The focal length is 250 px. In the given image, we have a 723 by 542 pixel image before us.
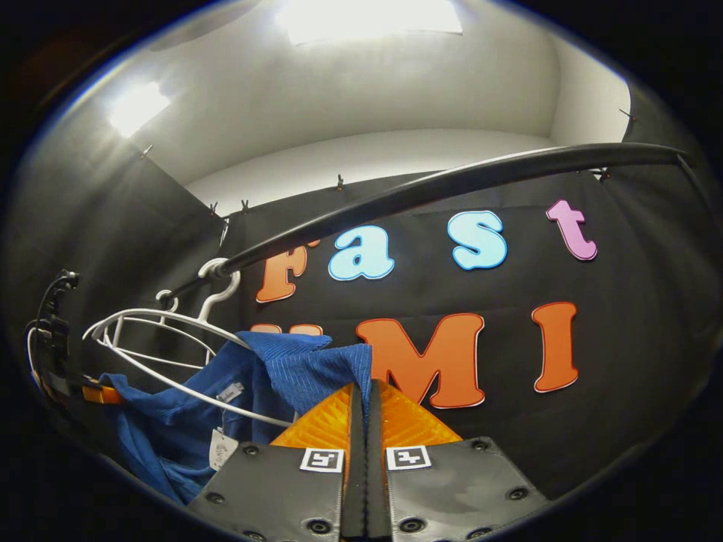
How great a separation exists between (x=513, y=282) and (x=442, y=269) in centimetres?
23.1

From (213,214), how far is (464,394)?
1480 millimetres

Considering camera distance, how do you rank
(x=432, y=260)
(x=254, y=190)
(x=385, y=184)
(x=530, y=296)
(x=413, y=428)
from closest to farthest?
(x=413, y=428), (x=530, y=296), (x=432, y=260), (x=385, y=184), (x=254, y=190)

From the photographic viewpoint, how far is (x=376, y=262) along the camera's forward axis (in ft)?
2.663

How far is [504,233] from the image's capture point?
2.318ft

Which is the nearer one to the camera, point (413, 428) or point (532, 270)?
point (413, 428)

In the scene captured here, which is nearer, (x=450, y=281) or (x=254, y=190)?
(x=450, y=281)

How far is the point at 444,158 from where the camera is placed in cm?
121.8

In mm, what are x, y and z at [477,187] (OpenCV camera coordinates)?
(67, -55, 121)

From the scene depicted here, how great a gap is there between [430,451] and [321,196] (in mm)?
1145

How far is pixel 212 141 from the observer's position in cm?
147.2

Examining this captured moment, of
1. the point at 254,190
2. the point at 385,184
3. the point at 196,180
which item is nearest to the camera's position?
the point at 385,184

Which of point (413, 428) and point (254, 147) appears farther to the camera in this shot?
point (254, 147)

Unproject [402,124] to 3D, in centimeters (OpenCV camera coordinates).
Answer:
(30.2, -122.7, 146.1)

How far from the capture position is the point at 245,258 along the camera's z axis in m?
0.233

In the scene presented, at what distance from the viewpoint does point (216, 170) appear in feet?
5.947

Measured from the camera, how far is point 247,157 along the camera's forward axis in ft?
5.649

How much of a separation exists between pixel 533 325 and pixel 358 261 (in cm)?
62.0

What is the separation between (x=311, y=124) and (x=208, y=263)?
5.655 ft

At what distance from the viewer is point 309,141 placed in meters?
1.636

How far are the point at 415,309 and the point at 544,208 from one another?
0.659 m

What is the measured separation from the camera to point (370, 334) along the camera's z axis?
27.54 inches

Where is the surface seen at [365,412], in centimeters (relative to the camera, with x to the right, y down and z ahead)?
(0.2, 8.0, 10.2)
